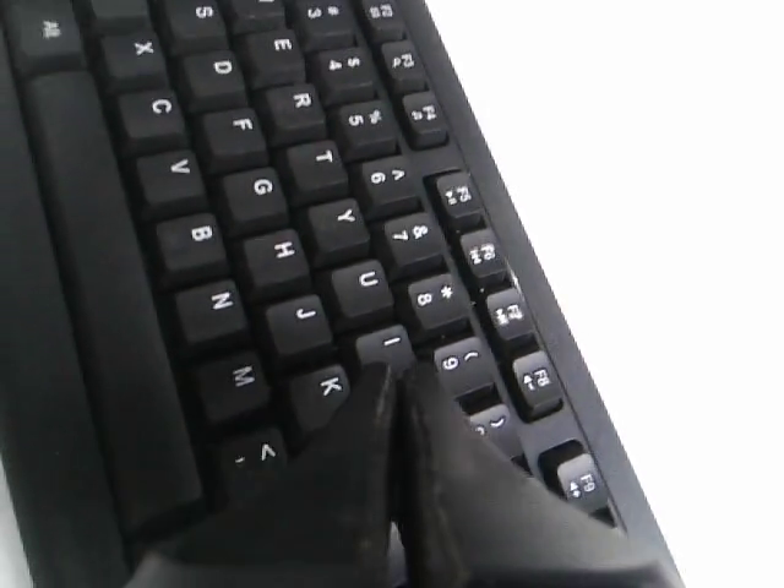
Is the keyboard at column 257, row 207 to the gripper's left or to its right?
left

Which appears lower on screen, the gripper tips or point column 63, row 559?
point column 63, row 559

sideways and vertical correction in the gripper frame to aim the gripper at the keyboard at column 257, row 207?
3.7 centimetres left, 3.2 centimetres up

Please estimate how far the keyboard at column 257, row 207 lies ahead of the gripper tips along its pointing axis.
5.8 centimetres

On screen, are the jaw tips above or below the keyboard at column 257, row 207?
below

